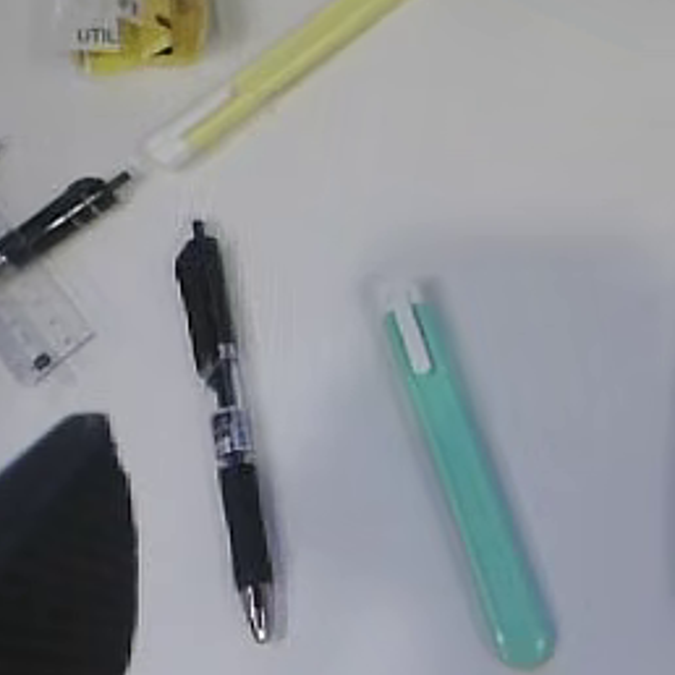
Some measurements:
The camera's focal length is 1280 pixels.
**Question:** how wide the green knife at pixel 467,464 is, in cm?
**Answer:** 2.0 cm

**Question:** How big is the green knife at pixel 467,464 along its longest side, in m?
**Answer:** 0.131 m

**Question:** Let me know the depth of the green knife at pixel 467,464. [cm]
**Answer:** 39.2 cm

